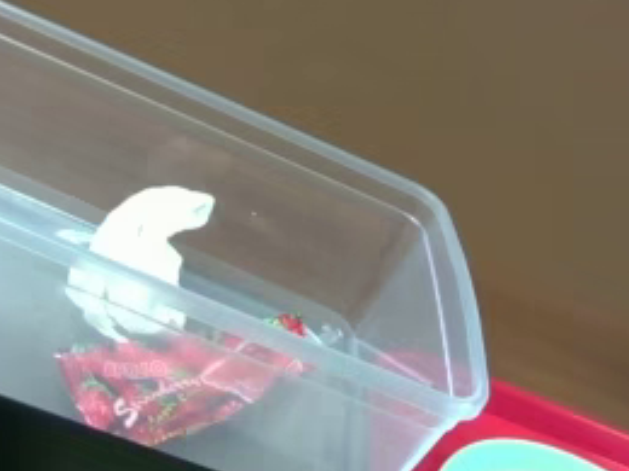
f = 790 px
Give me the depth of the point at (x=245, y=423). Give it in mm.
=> 276
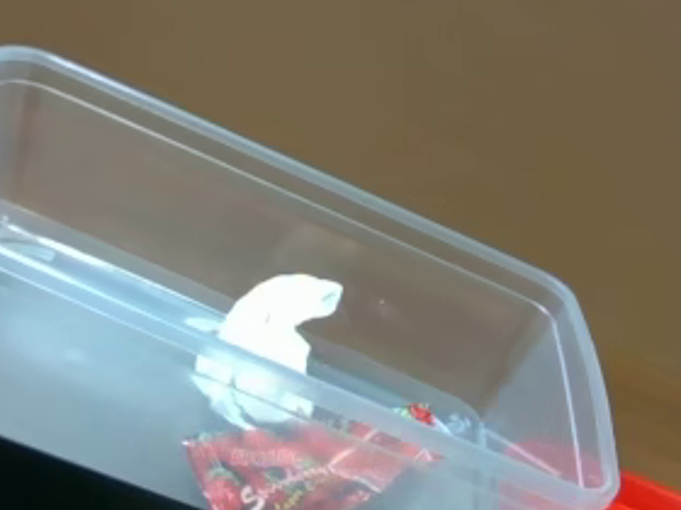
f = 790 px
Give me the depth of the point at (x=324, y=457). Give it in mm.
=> 267
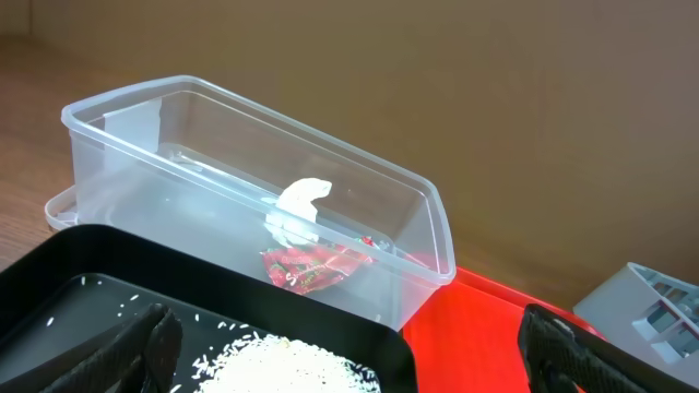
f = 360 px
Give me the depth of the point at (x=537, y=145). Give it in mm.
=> 577
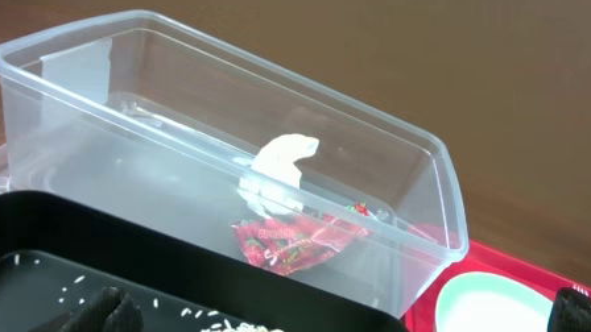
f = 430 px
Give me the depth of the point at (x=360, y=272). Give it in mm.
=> 278
